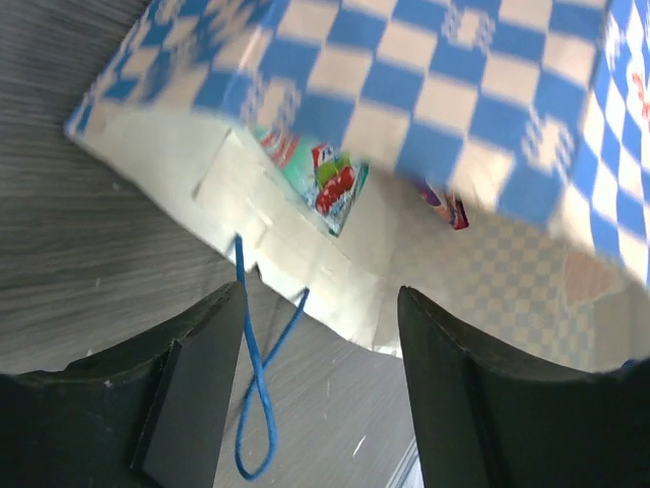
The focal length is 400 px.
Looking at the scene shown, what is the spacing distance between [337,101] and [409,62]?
2.3 cm

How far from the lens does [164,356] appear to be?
7.9cm

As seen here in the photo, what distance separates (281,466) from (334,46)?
0.292 meters

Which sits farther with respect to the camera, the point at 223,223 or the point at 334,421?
the point at 334,421

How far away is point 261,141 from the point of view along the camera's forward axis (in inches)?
7.89

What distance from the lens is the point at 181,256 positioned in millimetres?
179

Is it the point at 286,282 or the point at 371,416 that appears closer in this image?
the point at 286,282

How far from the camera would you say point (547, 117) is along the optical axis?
105 mm

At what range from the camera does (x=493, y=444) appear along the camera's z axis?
64mm

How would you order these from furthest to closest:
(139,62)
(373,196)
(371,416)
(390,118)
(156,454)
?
(371,416) > (373,196) > (139,62) > (390,118) > (156,454)

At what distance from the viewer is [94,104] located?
0.411ft

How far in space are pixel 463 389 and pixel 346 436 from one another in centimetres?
37.8

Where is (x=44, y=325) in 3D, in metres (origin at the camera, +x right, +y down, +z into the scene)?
(-0.094, 0.027, 0.132)

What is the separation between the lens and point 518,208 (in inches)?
3.95

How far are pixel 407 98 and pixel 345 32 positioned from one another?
2.5 centimetres

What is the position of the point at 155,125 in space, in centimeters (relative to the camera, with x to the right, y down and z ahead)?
(-6.6, -4.7, 15.3)

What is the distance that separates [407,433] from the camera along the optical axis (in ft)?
2.212
